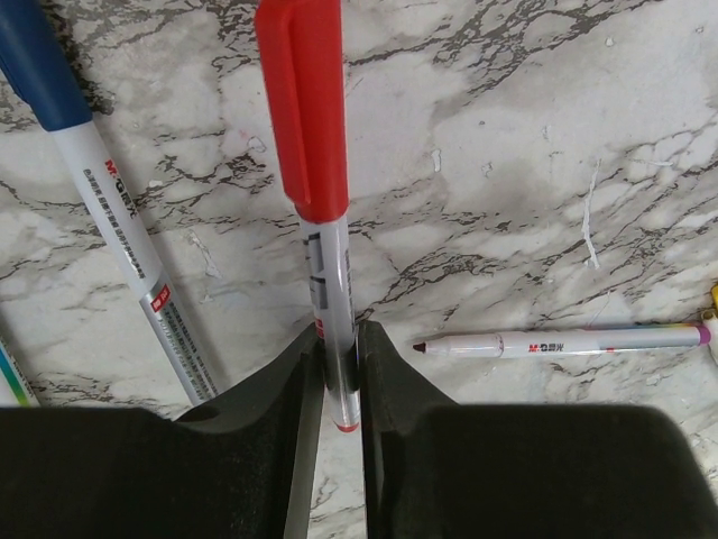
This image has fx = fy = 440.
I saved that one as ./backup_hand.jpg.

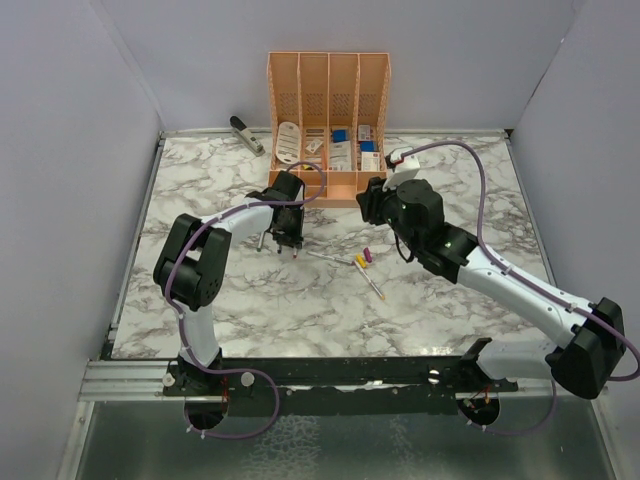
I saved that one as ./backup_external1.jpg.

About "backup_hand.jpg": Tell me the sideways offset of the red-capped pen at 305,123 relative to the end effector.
2 millimeters left

